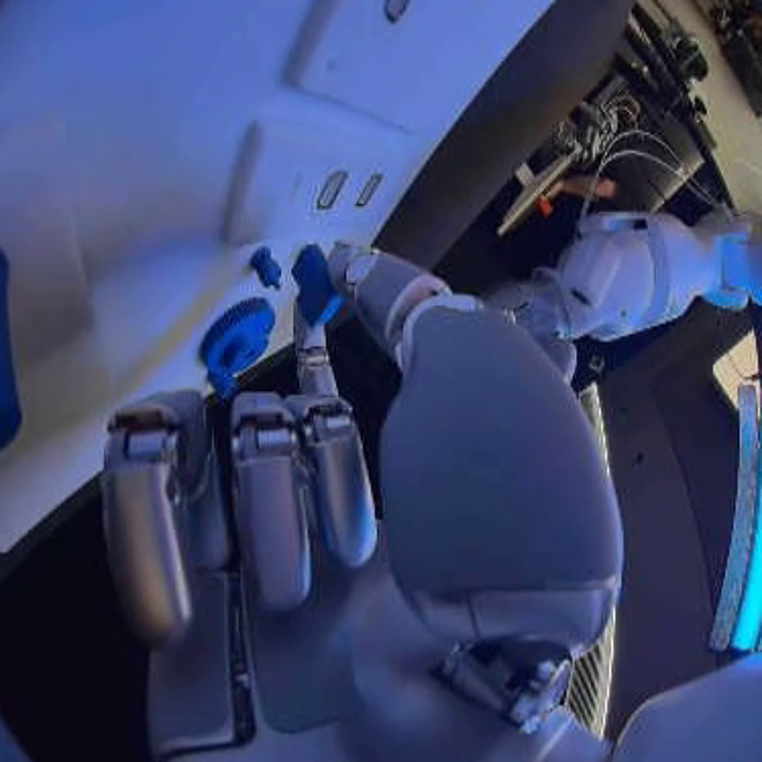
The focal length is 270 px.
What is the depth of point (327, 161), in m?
0.119
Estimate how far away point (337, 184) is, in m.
0.138
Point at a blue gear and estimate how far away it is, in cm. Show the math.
Location: (243, 335)
Opposite edges: (208, 375), (266, 301)
Size in the image = sqrt((266 - 208)^2 + (375 - 301)^2) = 94 px
True size: about 6.4 cm
Distance from the camera = focal length * true size / size in the image = 270 * 6.4 / 94 = 18.4 cm
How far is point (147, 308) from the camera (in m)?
0.105
